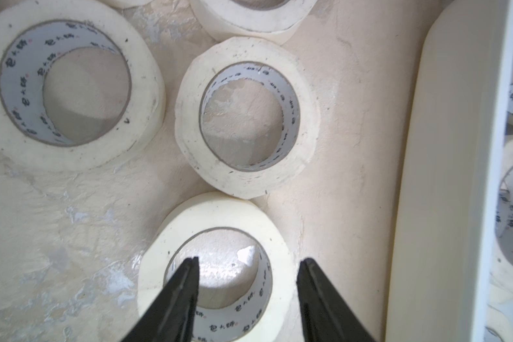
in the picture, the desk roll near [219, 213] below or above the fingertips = Above.
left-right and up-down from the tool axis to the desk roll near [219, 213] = Left: 0.024 metres, then down: 0.026 metres.
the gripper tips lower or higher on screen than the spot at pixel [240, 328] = Higher.
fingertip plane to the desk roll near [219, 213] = 0.061 metres.
